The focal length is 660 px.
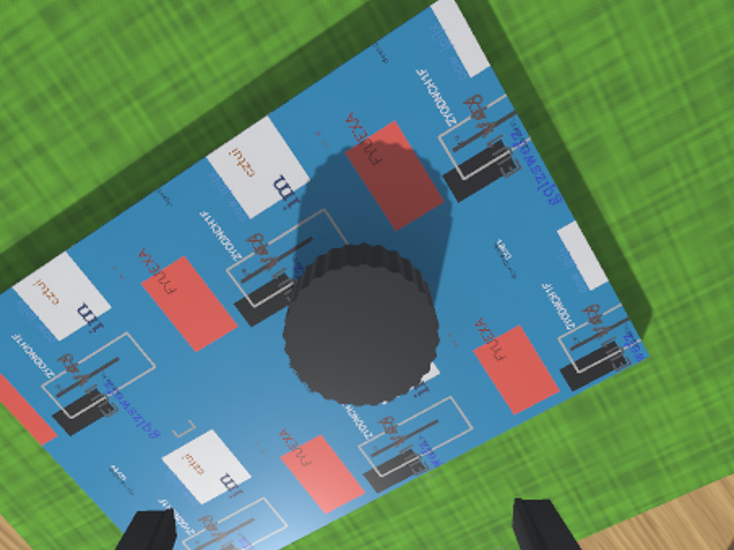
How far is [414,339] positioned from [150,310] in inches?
3.69

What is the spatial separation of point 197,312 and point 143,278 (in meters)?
0.022

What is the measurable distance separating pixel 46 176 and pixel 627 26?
7.77 inches

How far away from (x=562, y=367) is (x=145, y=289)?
15.1cm

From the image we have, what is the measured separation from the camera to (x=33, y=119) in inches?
8.59

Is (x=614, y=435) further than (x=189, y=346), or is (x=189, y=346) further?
(x=614, y=435)

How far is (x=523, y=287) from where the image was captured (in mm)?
230

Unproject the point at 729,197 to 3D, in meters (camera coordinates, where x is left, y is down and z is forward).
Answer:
(-0.124, -0.027, 0.230)

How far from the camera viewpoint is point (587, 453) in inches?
10.44

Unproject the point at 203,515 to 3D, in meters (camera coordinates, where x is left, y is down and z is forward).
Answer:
(0.065, 0.095, 0.262)

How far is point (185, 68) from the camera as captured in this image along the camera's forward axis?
213 mm

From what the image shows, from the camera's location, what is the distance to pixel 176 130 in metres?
0.220

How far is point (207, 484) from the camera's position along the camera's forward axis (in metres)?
0.257

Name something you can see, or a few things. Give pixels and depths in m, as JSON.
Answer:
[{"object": "cap", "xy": [361, 325], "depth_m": 0.210}, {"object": "book", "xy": [218, 268], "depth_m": 0.227}]

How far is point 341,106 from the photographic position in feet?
0.684

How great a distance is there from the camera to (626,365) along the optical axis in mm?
241

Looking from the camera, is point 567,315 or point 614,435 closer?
point 567,315
